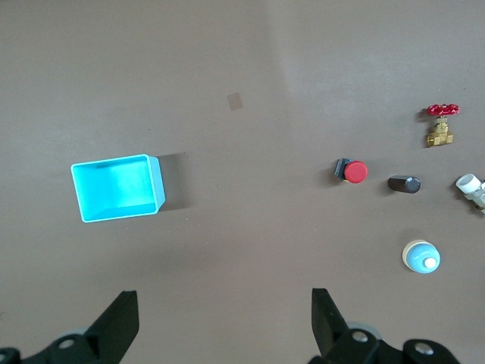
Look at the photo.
1. To aim straight at the red button, how far up or down in the gripper's frame should the gripper travel?
(A) down: 5.7 cm
(B) up: 5.7 cm
B
2. Robot, how far forward along the tool axis is the red button from your fingertips?
(A) 73.5 cm
(B) 34.3 cm
B
3. left or right for the red button
(A) left
(B) right
B
